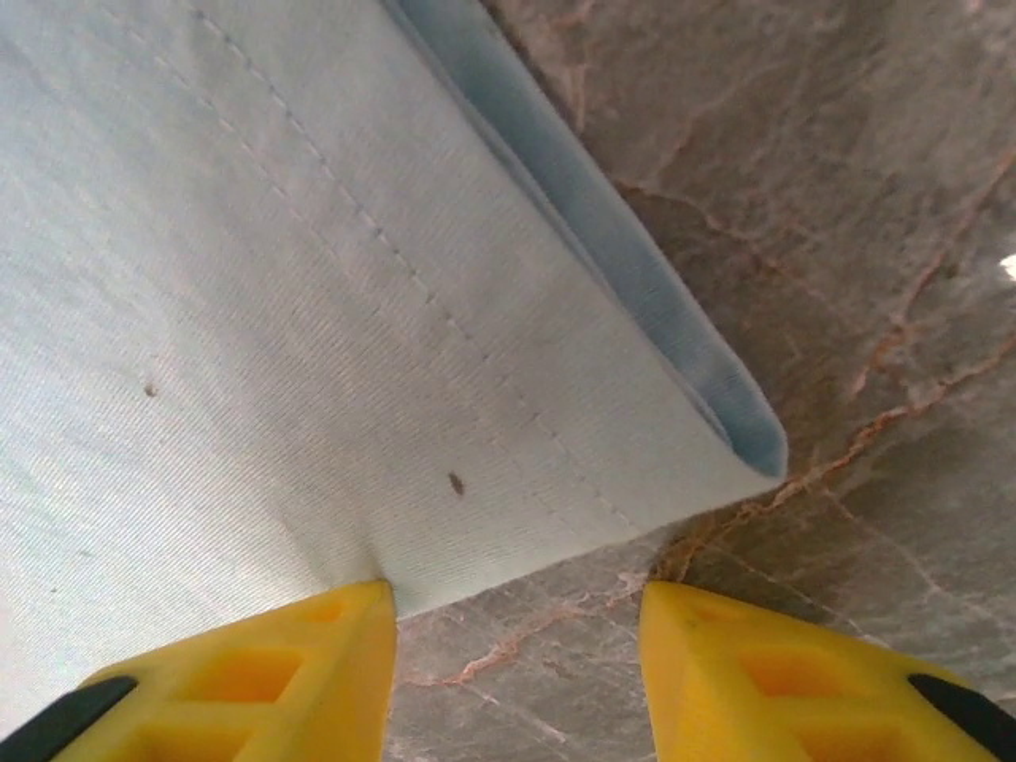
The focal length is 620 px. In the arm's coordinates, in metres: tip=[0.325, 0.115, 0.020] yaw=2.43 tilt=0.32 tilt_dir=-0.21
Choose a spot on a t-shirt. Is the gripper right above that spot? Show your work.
T-shirt: at (238, 286)
Spot straight below the gripper: (524, 585)
Offset right in the image ≈ -0.037 m
Offset up in the image ≈ 0.047 m
Image right, in the arm's axes = (cos(yaw), sin(yaw)) = (cos(2.43), sin(2.43)) = (-0.757, 0.653)
Image up, in the arm's axes = (-sin(yaw), cos(yaw)) = (-0.653, -0.757)
Move = offset right × image right + offset up × image up = -0.037 × (-0.757, 0.653) + 0.047 × (-0.653, -0.757) = (-0.003, -0.060) m
Target = tip + move = (0.325, 0.115) + (-0.003, -0.060) = (0.322, 0.055) m
Distance to move = √((-0.003)² + (-0.060)²) = 0.060 m
Lined up (within 0.02 m)? 0.060 ≥ 0.02, so no
